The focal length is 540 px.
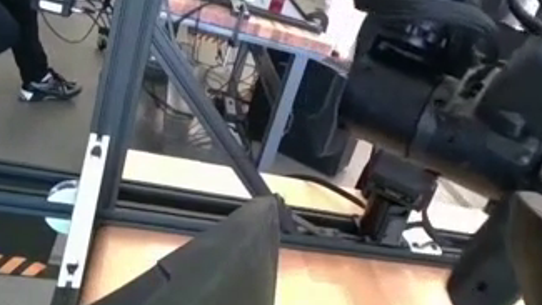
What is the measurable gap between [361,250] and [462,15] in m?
0.45

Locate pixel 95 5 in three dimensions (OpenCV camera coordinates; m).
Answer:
(-0.566, -0.483, 1.814)

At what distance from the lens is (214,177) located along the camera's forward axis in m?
0.76

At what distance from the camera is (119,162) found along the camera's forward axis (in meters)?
0.59

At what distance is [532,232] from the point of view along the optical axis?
3.50 inches

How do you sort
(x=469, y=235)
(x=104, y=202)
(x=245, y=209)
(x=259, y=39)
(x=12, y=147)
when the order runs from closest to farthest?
1. (x=245, y=209)
2. (x=104, y=202)
3. (x=469, y=235)
4. (x=259, y=39)
5. (x=12, y=147)

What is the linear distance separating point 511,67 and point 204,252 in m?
0.23

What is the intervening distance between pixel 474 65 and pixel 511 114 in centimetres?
5.0

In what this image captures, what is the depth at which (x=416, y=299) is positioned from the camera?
648mm

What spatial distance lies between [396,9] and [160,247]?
1.331ft

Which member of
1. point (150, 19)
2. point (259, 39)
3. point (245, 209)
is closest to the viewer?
point (245, 209)

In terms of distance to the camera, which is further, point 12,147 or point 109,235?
point 12,147

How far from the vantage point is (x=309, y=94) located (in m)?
2.33

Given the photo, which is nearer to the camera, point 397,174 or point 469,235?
point 397,174

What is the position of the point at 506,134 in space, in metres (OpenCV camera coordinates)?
(0.127, -0.010, 0.278)

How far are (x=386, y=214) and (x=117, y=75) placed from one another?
1.209ft

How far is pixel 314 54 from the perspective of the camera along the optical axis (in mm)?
1831

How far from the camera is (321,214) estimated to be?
28.76 inches

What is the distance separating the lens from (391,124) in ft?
1.05

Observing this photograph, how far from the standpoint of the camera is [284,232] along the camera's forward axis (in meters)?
0.67

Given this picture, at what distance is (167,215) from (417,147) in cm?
39.4

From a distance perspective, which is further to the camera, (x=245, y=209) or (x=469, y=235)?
(x=469, y=235)

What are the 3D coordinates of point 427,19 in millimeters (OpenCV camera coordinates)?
(92, -78, 303)
